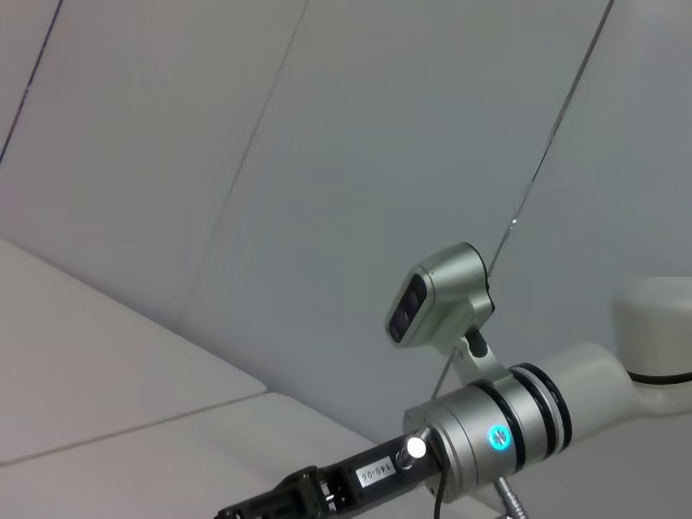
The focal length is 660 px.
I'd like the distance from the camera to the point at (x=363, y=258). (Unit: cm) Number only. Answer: 88.7
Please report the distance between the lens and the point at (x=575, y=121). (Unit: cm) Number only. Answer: 81.8
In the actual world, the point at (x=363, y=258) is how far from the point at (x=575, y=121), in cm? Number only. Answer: 31.6
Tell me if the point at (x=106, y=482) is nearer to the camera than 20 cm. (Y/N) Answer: N
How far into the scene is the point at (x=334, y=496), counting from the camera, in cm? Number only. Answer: 39.8
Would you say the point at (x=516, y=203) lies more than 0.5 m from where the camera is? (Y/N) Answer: Y
